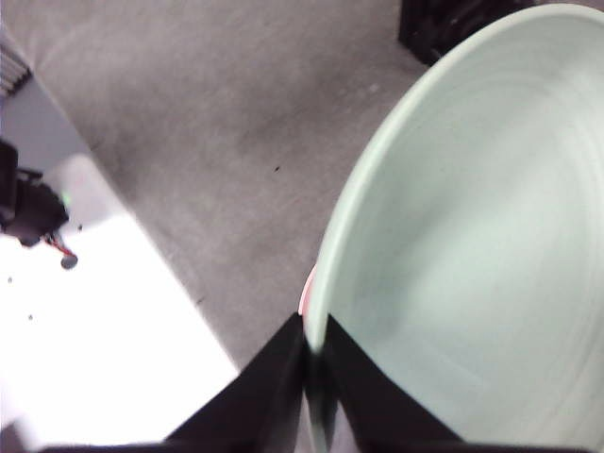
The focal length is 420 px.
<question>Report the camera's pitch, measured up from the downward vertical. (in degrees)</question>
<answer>approximately 15°</answer>
